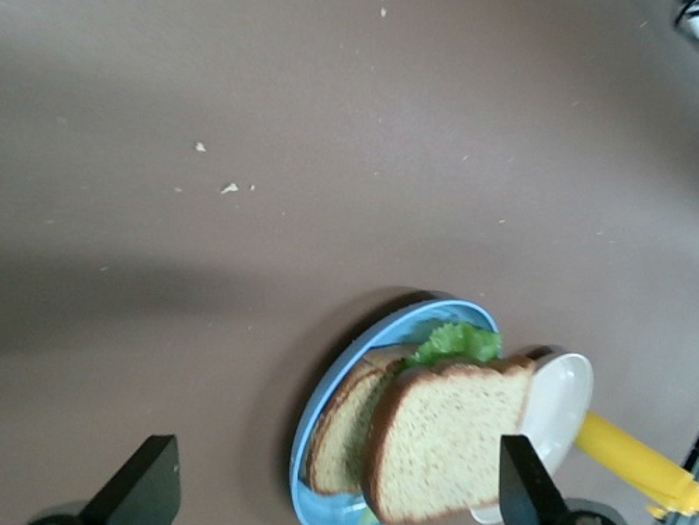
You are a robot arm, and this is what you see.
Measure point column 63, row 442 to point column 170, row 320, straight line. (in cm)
7
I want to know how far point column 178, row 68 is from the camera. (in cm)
23
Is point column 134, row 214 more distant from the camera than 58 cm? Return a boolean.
false
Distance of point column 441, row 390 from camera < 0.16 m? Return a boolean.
false
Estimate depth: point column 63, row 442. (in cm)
27
